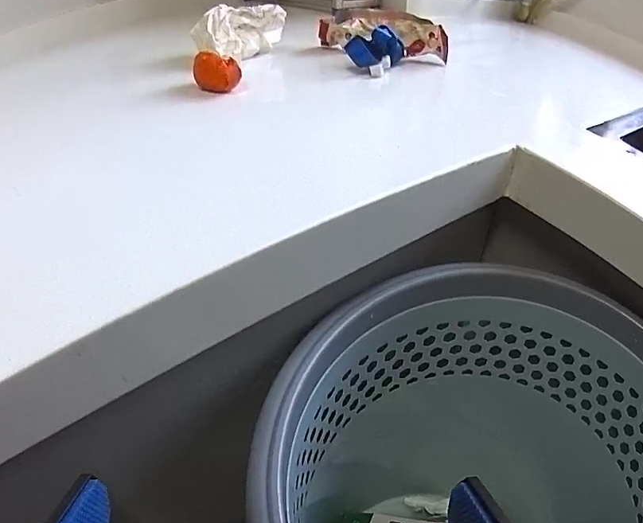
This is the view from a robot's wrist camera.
I need to know: is pixel x=517, y=436 nearer the camera than pixel x=477, y=56 is?
yes
Pixel x=626, y=22 is further than pixel x=150, y=384 by how much in centimeters? Tell me briefly.
Measured from the camera, pixel x=626, y=22 sits behind pixel x=150, y=384 by 43 centimetres.
Which is closer: pixel x=90, y=228, pixel x=141, y=16? Tell me briefly.
Looking at pixel x=90, y=228 and pixel x=141, y=16, what sits nearer the lens is pixel x=90, y=228.
More than 16 centimetres between the camera and pixel x=472, y=271?
yes
Distance between pixel x=626, y=22 and pixel x=90, y=228 please
(in centimeters) Tell me briefly.
distance from pixel x=626, y=22 to pixel x=90, y=228 is roughly 84 centimetres
What's the spatial distance between pixel x=472, y=271 and pixel x=477, y=56 in centimeters? Tell me briefly.
The estimated distance from pixel x=477, y=56 to pixel x=472, y=271 is 29 centimetres.
